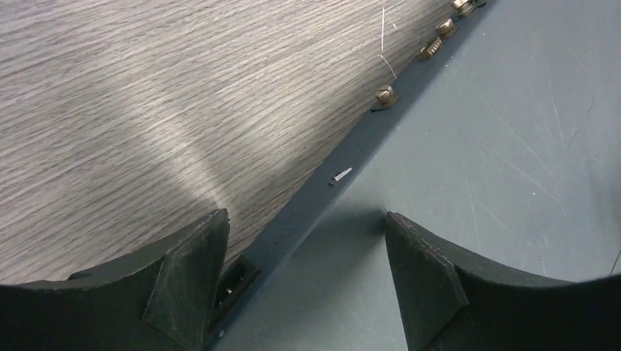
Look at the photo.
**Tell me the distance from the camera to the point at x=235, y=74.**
6.2 inches

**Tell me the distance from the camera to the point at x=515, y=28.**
7.5 inches

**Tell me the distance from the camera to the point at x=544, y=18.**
8.1 inches

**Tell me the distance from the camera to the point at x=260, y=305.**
4.8 inches

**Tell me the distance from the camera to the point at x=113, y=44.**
5.2 inches

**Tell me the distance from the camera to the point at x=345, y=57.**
7.3 inches

